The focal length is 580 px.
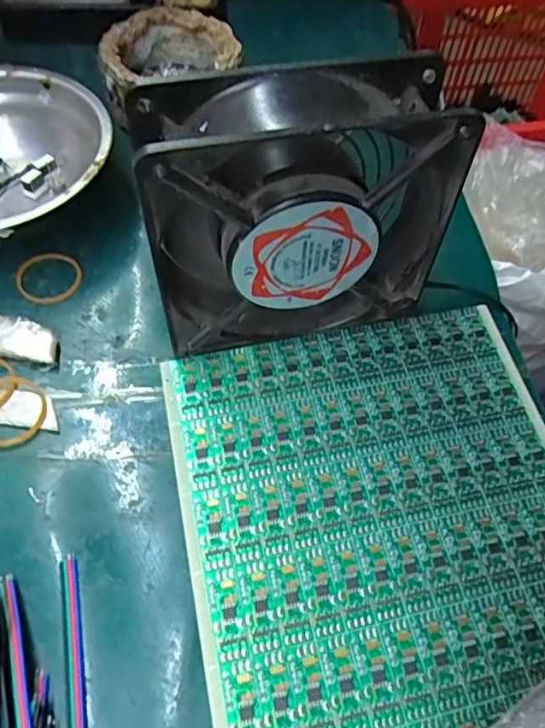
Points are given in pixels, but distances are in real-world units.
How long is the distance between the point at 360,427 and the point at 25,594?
0.150m

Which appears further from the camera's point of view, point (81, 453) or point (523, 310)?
point (523, 310)

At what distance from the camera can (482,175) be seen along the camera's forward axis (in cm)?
84.9

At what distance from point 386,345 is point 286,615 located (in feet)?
0.427

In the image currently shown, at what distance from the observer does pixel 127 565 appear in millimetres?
226

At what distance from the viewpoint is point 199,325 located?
0.853ft

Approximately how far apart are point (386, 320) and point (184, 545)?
0.142m

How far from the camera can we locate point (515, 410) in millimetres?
266

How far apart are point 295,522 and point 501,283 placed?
0.539 m

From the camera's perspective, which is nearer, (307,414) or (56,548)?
(56,548)

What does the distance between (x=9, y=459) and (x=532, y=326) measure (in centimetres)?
64.8

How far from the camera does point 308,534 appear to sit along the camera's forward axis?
23.4 cm

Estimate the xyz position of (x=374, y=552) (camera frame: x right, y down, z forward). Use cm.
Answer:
(4.1, 7.5, 23.1)

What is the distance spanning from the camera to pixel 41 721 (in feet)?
0.635

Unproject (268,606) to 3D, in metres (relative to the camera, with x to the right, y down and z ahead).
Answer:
(-0.001, 0.092, 0.220)

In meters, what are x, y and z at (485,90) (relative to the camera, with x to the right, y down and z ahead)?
(0.538, -0.691, 1.438)

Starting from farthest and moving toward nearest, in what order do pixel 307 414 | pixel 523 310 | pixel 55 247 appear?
pixel 523 310, pixel 55 247, pixel 307 414

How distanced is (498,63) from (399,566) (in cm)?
143.5

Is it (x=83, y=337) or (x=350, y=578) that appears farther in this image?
(x=83, y=337)

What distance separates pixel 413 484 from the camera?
246 millimetres

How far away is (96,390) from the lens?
267 mm

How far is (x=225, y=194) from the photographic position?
0.197 m

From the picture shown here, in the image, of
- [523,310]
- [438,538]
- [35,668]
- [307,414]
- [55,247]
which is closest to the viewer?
[35,668]
